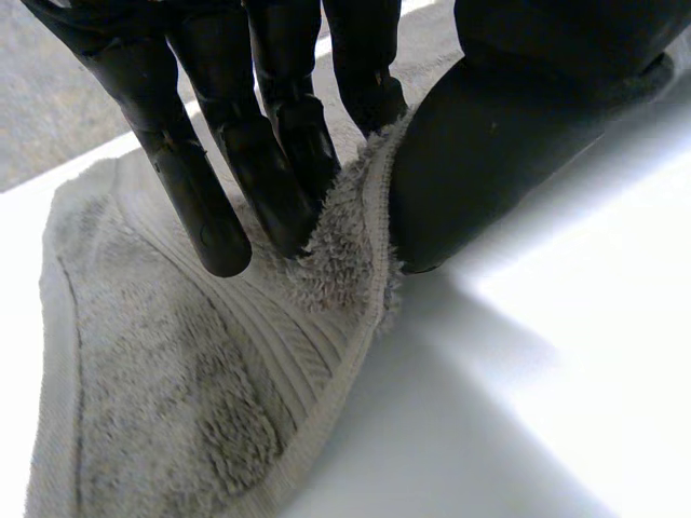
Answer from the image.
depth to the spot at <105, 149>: 54.8 cm.
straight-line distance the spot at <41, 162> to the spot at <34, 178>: 2.3 cm.
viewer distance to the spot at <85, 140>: 55.6 cm.
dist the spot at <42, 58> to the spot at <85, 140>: 10.0 cm.
